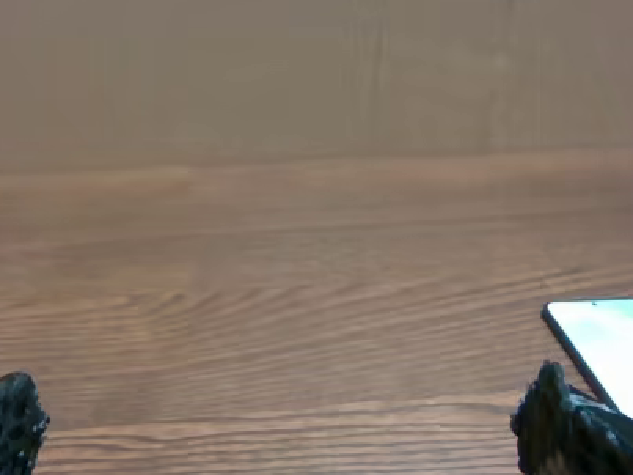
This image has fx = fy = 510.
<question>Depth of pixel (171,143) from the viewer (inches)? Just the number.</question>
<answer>23.6</answer>
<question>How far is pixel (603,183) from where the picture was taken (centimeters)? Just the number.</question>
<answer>57.5</answer>
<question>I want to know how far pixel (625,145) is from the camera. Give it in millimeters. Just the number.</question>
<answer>672</answer>
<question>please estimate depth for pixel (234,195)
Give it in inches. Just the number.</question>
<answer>21.1</answer>
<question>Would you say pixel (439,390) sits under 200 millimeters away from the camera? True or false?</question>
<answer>false</answer>
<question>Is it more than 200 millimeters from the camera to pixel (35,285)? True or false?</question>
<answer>true</answer>
